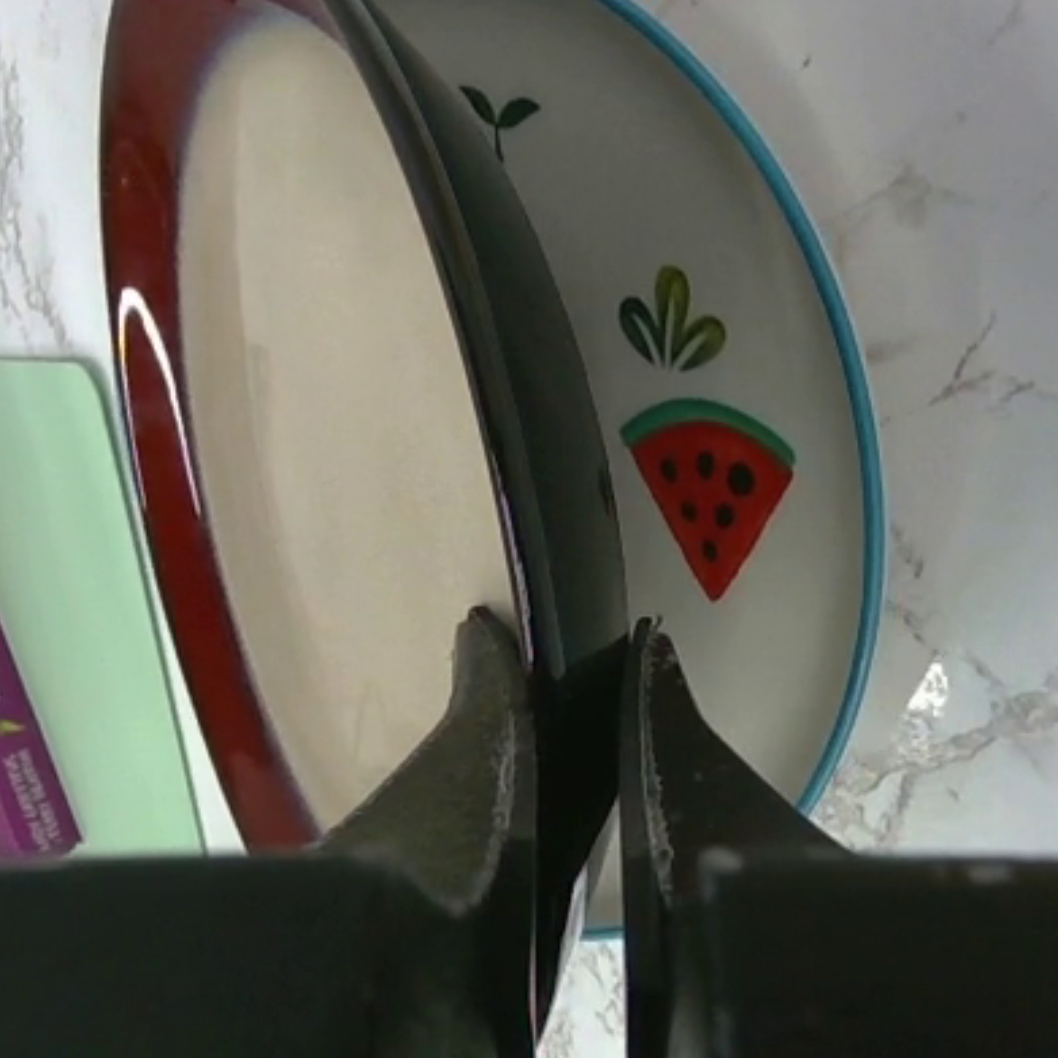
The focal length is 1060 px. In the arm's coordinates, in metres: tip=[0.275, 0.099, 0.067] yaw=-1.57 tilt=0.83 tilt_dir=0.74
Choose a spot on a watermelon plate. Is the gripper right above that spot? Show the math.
Watermelon plate: at (745, 396)
Where the gripper would land: (751, 561)
Offset right in the image ~ -0.002 m
Offset up in the image ~ 0.029 m
Image right, in the arm's axes = (cos(yaw), sin(yaw)) = (cos(-1.57), sin(-1.57)) = (0.001, -1.000)
Image up, in the arm's axes = (-sin(yaw), cos(yaw)) = (1.000, 0.001)
Move = offset right * image right + offset up * image up = -0.002 * (0.001, -1.000) + 0.029 * (1.000, 0.001) = (0.029, 0.002) m
New position = tip + move = (0.275, 0.099) + (0.029, 0.002) = (0.304, 0.101) m
Length of the move = sqrt(0.029**2 + 0.002**2) = 0.029 m
Lined up (within 0.02 m)? 0.029 >= 0.02, so no
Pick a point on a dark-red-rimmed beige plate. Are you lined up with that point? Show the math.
Dark-red-rimmed beige plate: at (299, 396)
Where the gripper would land: (751, 561)
Offset right in the image ~ -0.089 m
Offset up in the image ~ 0.024 m
Image right, in the arm's axes = (cos(yaw), sin(yaw)) = (cos(-1.57), sin(-1.57)) = (0.001, -1.000)
Image up, in the arm's axes = (-sin(yaw), cos(yaw)) = (1.000, 0.001)
Move = offset right * image right + offset up * image up = -0.089 * (0.001, -1.000) + 0.024 * (1.000, 0.001) = (0.024, 0.089) m
New position = tip + move = (0.275, 0.099) + (0.024, 0.089) = (0.299, 0.188) m
Length of the move = sqrt(0.024**2 + 0.089**2) = 0.092 m
Lined up (within 0.02 m)? 0.092 >= 0.02, so no
